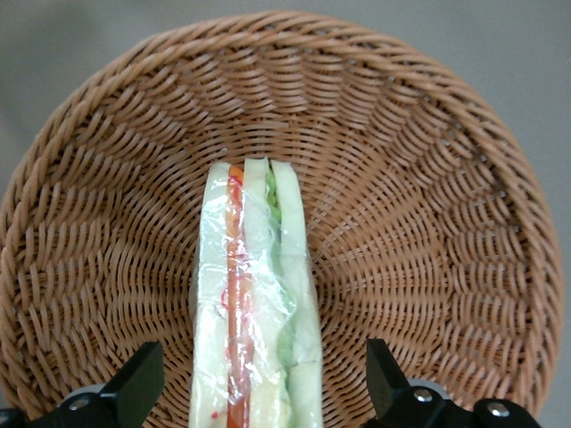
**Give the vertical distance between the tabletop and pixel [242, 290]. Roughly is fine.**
8 centimetres

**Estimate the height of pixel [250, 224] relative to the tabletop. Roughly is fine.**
6 centimetres

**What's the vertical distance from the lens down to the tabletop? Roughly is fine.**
23 centimetres

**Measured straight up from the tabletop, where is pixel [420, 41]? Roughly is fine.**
0 centimetres

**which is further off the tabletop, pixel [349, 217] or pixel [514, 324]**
pixel [514, 324]

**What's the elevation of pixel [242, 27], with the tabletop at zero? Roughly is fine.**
6 centimetres

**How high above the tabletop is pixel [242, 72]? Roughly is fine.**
4 centimetres

